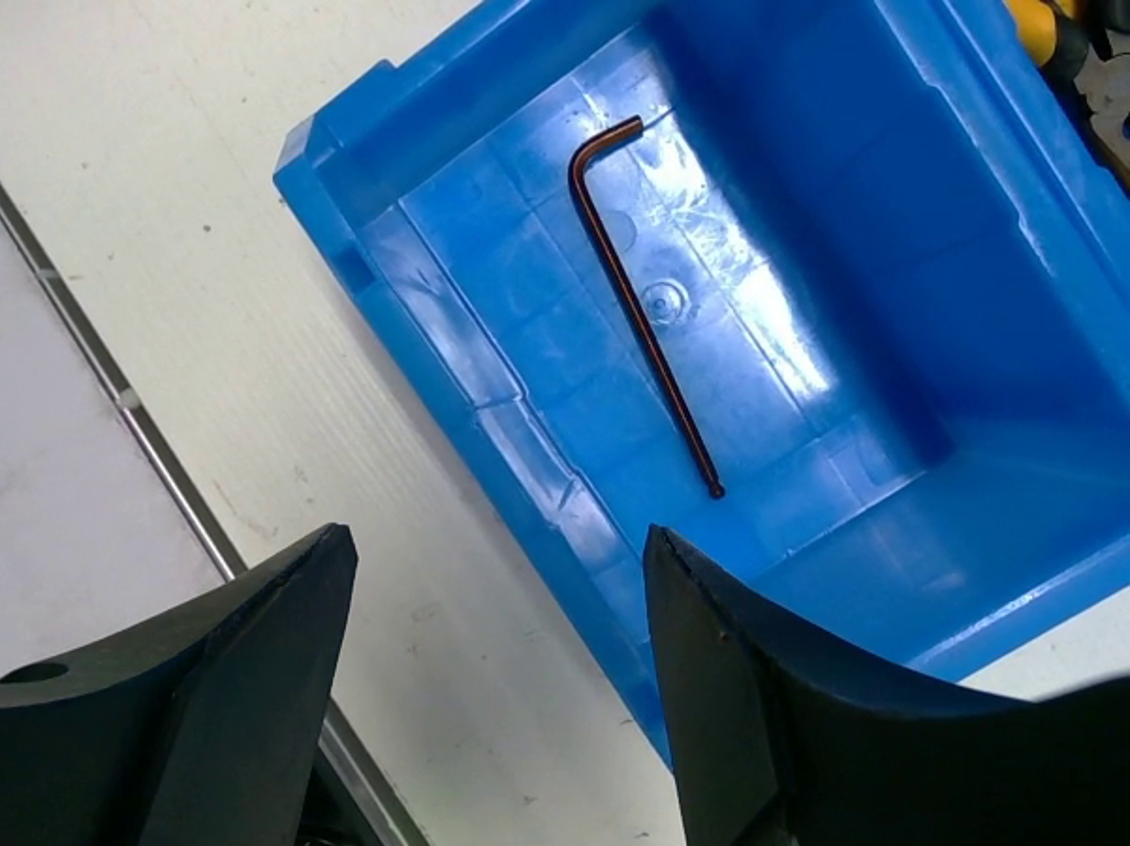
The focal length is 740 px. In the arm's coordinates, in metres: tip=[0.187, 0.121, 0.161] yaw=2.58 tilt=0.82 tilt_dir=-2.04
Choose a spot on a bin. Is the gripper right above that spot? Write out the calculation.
Bin: at (397, 188)
Spot straight below the gripper: (520, 516)
Offset right in the picture ≈ -0.059 m
Offset up in the picture ≈ 0.111 m
Picture right, in the arm's axes = (cos(yaw), sin(yaw)) = (cos(2.58), sin(2.58)) = (-0.846, 0.533)
Picture up, in the arm's axes = (-sin(yaw), cos(yaw)) = (-0.533, -0.846)
Move = offset right × picture right + offset up × picture up = -0.059 × (-0.846, 0.533) + 0.111 × (-0.533, -0.846) = (-0.009, -0.125) m
New position = tip + move = (0.187, 0.121) + (-0.009, -0.125) = (0.178, -0.004) m
Length of the move = √((-0.009)² + (-0.125)²) = 0.125 m
Lined up (within 0.02 m)? 0.125 ≥ 0.02, so no
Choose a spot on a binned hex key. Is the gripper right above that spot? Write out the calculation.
Binned hex key: at (642, 313)
Spot straight below the gripper: (520, 516)
Offset right in the picture ≈ 0.034 m
Offset up in the picture ≈ 0.063 m
Picture right, in the arm's axes = (cos(yaw), sin(yaw)) = (cos(2.58), sin(2.58)) = (-0.846, 0.533)
Picture up, in the arm's axes = (-sin(yaw), cos(yaw)) = (-0.533, -0.846)
Move = offset right × picture right + offset up × picture up = 0.034 × (-0.846, 0.533) + 0.063 × (-0.533, -0.846) = (-0.062, -0.035) m
New position = tip + move = (0.187, 0.121) + (-0.062, -0.035) = (0.125, 0.086) m
Length of the move = √((-0.062)² + (-0.035)²) = 0.071 m
Lined up (within 0.02 m)? 0.071 ≥ 0.02, so no
